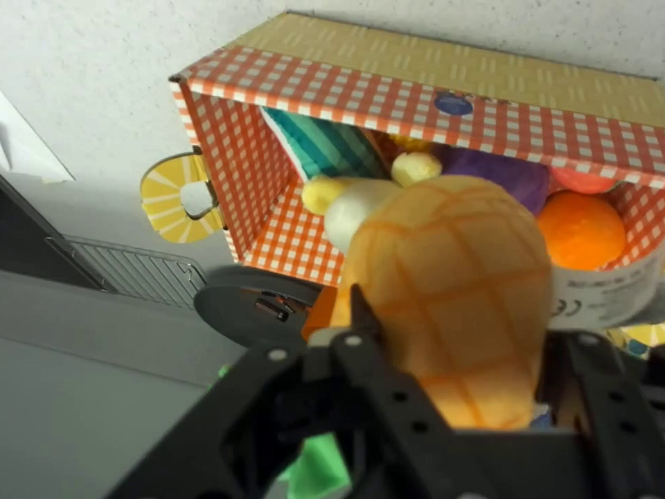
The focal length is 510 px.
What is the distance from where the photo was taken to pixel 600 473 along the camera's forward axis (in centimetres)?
7.8

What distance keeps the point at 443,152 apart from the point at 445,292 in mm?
159

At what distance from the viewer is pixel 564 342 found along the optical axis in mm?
126

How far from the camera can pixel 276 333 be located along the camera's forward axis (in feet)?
2.373

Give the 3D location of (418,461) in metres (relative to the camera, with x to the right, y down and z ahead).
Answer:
(0.013, 0.032, 0.078)

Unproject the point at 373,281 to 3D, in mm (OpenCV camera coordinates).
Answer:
(12, 9, 147)

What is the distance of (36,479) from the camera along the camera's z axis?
0.745 m

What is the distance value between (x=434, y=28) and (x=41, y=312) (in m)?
0.837

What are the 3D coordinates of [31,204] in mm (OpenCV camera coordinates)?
(-380, -57, 650)

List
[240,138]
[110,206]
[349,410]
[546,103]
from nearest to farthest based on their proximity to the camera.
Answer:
[349,410]
[546,103]
[240,138]
[110,206]

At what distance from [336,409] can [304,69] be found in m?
0.190

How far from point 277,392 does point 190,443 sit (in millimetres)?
24

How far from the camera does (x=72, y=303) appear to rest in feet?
2.865

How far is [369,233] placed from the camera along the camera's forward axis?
0.512ft

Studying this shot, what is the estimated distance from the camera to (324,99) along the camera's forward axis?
238 mm

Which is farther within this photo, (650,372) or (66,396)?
(66,396)

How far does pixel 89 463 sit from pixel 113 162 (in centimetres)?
48.0

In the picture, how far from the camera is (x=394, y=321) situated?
13.9cm

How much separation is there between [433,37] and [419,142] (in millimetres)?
70

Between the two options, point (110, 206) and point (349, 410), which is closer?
point (349, 410)

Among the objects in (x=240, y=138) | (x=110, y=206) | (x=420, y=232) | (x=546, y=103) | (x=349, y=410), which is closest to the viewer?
(x=349, y=410)

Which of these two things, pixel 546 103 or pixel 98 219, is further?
pixel 98 219

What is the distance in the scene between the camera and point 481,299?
0.135 m
